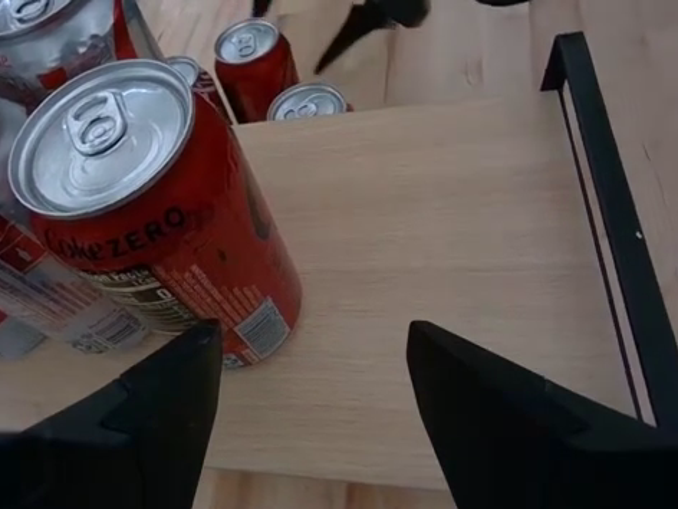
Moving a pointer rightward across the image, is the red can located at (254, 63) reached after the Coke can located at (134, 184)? Yes.
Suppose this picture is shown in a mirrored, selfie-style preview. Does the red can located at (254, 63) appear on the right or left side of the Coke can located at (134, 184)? Left.
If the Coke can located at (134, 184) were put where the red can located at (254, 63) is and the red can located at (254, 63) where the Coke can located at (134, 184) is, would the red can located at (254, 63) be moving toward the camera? Yes.
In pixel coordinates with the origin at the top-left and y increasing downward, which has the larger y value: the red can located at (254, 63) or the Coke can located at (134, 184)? The Coke can.
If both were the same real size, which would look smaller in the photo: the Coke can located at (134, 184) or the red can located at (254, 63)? The red can.
